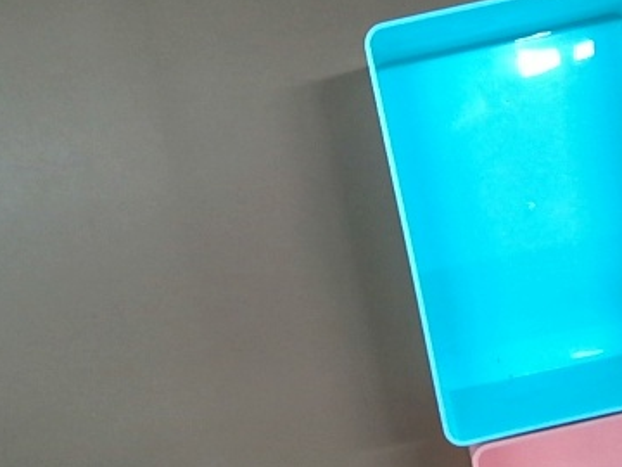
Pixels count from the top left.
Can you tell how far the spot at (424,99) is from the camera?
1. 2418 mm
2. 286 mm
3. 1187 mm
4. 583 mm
4
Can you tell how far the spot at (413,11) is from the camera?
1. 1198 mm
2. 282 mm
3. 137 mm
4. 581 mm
4
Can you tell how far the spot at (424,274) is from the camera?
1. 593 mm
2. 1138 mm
1
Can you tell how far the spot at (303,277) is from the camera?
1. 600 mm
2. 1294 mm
1
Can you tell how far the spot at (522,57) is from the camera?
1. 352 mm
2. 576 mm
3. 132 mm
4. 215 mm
2
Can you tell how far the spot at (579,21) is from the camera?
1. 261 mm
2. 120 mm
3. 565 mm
3
